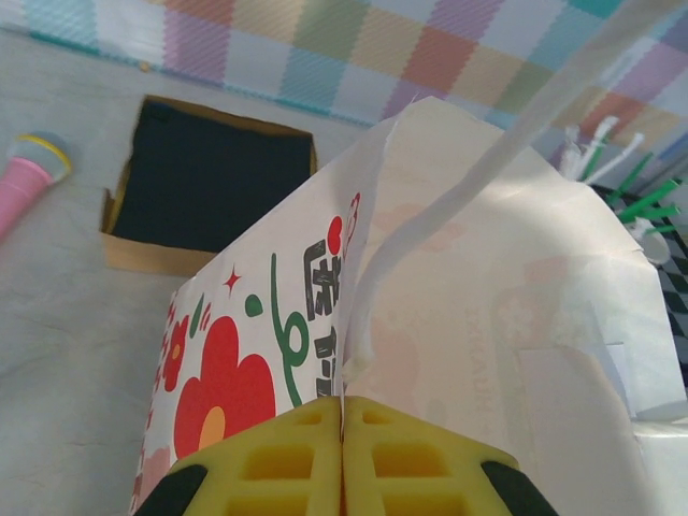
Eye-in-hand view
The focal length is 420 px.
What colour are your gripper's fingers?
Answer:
My gripper's fingers are yellow.
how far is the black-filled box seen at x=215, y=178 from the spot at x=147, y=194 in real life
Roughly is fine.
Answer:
Around 7 centimetres, point to point.
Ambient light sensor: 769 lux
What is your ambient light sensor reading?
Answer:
My ambient light sensor reads 769 lux.
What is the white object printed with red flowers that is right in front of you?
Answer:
It is a white paper bag with a handle.
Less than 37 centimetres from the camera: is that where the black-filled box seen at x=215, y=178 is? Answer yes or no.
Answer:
no
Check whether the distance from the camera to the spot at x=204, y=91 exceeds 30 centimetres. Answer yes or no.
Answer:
yes
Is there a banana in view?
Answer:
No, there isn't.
